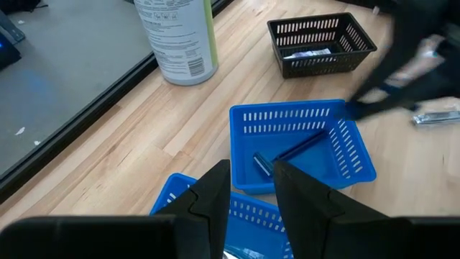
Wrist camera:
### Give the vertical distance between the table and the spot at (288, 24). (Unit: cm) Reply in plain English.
Its height is 4.9 cm.

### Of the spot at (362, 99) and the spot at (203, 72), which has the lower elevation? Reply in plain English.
It's the spot at (203, 72).

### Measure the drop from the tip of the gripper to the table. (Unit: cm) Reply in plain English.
The tips are 19.2 cm up.

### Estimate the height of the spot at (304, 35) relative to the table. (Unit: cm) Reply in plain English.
It's 2.6 cm up.

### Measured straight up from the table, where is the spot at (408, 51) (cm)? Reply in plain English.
It's 18.8 cm up.

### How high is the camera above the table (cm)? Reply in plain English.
It's 29.4 cm up.

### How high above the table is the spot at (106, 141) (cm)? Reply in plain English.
Its height is 0.0 cm.

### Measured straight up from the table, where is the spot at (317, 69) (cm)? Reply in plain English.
It's 1.8 cm up.

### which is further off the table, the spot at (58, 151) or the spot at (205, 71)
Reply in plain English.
It's the spot at (205, 71).

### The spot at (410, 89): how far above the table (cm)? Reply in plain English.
Its height is 17.3 cm.

